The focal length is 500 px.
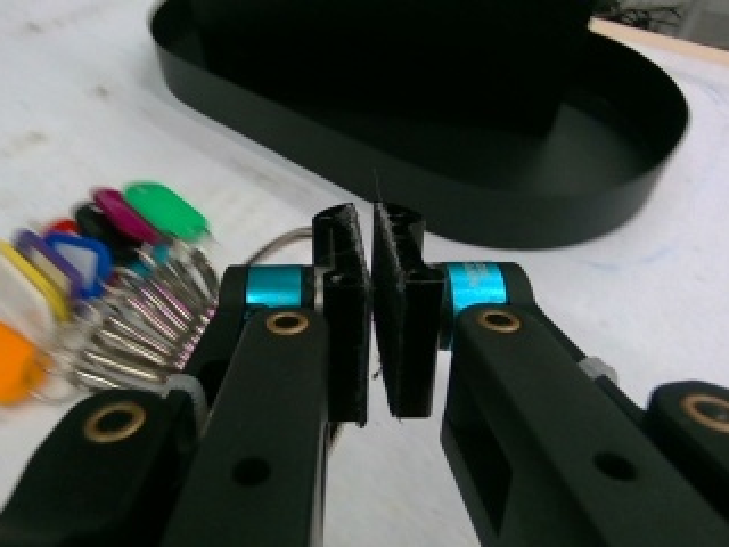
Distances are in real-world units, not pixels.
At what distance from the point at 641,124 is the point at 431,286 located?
22.3 centimetres

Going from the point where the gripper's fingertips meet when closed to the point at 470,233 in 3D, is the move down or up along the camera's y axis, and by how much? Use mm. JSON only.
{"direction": "up", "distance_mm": 22}

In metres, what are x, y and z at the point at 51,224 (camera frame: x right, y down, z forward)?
(-0.137, -0.021, 0.205)

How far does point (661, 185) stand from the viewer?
0.773 ft

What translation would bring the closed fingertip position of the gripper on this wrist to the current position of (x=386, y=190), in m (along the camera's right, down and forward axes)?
(0.009, -0.041, 0.095)

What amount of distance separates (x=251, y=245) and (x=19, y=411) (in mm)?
100

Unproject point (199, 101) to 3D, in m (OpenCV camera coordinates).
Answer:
(-0.088, -0.092, 0.258)

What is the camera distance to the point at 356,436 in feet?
0.496

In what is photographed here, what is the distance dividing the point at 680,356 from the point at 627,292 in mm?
28

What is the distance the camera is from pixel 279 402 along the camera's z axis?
60 millimetres

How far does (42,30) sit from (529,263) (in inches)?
14.32

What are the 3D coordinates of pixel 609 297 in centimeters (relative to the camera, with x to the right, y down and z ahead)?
(9.0, 0.9, 19.1)

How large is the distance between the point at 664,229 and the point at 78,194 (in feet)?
0.848

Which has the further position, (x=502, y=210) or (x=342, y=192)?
(x=342, y=192)

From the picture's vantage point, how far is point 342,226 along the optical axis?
0.356 feet

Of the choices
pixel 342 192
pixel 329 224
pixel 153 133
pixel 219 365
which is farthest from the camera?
pixel 153 133

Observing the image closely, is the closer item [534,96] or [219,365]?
[219,365]

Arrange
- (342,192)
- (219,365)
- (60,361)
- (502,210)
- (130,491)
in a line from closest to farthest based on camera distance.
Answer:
(130,491), (219,365), (60,361), (502,210), (342,192)

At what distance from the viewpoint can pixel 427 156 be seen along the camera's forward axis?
0.804 ft

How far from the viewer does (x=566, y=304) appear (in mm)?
188

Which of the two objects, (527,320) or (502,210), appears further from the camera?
(502,210)

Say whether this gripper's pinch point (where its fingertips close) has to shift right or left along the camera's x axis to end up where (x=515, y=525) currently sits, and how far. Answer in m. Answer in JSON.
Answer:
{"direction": "right", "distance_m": 0.019}

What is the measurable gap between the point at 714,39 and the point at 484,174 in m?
1.996

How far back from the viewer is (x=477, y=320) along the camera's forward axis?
7.8cm

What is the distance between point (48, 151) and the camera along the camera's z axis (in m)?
0.240

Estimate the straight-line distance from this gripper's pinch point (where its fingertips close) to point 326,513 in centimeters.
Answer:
6.5

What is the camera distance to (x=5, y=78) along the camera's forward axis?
11.31 inches
